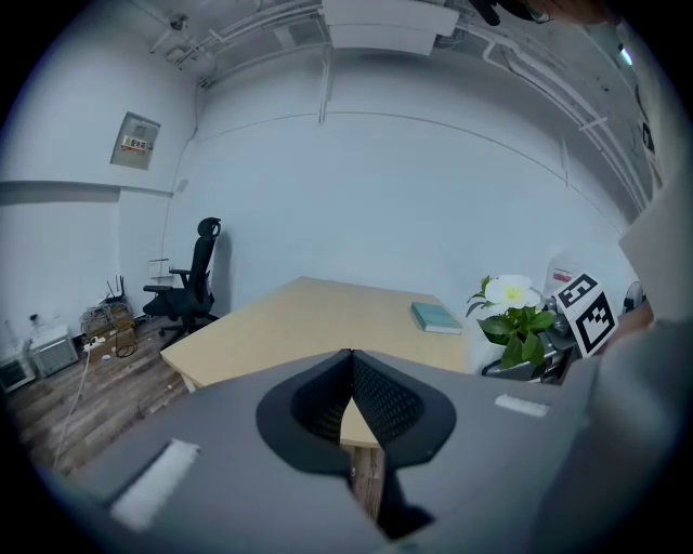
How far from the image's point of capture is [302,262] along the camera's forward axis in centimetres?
123.8

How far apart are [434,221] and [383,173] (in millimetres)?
489

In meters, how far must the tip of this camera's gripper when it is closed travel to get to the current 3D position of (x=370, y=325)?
0.510

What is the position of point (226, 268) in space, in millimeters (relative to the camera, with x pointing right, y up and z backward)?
(-1163, 54, -1352)

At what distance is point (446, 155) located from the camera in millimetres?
934

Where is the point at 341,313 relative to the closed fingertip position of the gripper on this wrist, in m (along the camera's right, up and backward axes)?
(-0.038, -0.109, -0.564)

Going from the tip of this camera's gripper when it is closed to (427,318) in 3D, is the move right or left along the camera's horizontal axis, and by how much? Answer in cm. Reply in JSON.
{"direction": "right", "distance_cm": 31.0}

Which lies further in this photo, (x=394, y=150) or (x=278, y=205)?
(x=278, y=205)

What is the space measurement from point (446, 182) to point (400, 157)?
376 millimetres

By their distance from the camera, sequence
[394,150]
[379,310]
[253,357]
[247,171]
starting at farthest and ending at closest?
[247,171], [394,150], [379,310], [253,357]

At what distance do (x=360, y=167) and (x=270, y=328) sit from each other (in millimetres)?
1144

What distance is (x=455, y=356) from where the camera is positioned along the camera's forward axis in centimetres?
42.4

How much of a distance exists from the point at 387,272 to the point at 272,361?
962mm

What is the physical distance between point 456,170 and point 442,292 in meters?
0.918

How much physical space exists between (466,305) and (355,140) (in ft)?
4.978

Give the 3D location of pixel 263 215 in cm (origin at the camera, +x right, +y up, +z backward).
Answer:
(-69.6, 48.1, -121.0)

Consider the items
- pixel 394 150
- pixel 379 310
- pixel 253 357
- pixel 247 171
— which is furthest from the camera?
pixel 247 171

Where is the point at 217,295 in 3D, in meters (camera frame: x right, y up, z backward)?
(-1.371, -0.224, -1.431)

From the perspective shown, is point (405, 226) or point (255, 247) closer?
point (405, 226)

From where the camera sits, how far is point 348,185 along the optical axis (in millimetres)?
1082

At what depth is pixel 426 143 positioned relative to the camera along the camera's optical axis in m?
0.939

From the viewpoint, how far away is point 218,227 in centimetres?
111.4

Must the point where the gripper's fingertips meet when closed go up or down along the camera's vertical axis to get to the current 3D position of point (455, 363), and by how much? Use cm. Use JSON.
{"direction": "down", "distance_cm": 20.5}

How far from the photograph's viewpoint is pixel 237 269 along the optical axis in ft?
4.390

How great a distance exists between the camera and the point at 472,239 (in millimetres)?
1025

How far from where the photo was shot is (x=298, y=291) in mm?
869

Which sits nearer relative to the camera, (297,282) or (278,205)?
(297,282)
